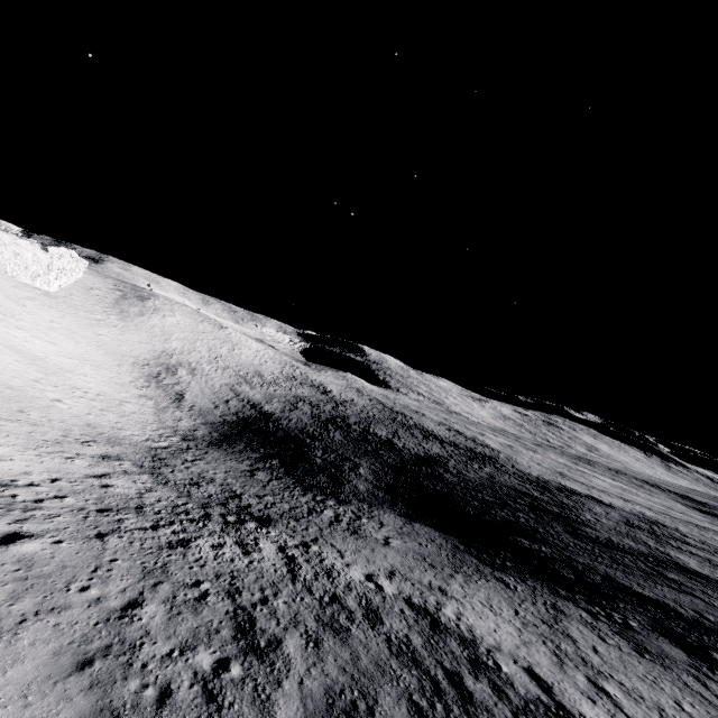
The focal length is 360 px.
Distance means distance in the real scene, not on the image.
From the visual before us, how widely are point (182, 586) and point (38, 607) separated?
4354 millimetres

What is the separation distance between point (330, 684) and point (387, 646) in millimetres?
3519

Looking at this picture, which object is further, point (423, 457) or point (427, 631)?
point (423, 457)

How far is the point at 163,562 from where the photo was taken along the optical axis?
1445cm

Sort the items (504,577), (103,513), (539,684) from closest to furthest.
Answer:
(539,684)
(103,513)
(504,577)

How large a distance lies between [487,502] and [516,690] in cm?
3356

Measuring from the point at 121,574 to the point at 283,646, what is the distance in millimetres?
6252

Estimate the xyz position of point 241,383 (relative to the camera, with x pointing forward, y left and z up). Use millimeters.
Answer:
(76750, 25064, -5157)

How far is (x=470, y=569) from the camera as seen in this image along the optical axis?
24.6 metres

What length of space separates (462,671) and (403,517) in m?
23.1

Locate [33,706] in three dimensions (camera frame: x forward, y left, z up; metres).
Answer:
(7.01, 6.37, -6.78)

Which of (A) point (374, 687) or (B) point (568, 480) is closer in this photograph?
(A) point (374, 687)

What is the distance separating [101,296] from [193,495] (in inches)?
2647

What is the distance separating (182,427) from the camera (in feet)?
166

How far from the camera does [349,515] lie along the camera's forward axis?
1259 inches

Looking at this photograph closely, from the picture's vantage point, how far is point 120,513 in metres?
18.4

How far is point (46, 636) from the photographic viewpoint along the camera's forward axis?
8781 mm

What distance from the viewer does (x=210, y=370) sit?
74938mm

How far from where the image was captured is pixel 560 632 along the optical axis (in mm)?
17922

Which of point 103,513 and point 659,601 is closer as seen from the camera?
point 103,513

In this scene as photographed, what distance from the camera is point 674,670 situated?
54.4 ft

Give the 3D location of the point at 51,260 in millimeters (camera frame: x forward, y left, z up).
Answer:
(61125, 52434, 16714)

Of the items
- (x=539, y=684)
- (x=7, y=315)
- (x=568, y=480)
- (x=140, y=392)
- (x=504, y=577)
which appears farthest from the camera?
(x=568, y=480)
